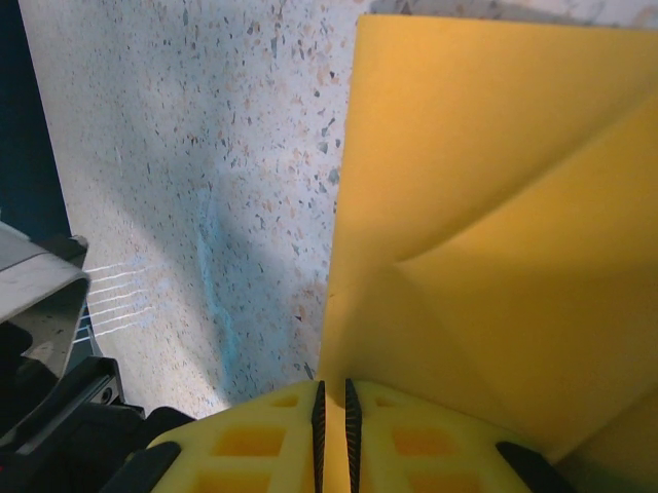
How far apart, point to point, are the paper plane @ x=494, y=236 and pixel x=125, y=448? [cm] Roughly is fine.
Approximately 11 centimetres.

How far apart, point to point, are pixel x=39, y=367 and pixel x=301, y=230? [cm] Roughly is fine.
Approximately 7 centimetres.

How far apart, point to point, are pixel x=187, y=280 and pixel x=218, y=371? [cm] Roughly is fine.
Approximately 4 centimetres.

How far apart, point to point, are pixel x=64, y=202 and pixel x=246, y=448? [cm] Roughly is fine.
Approximately 58 centimetres.

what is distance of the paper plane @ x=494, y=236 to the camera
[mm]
It's roughly 60 millimetres from the lens.

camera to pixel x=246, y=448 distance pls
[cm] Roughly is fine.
About 7 centimetres from the camera.

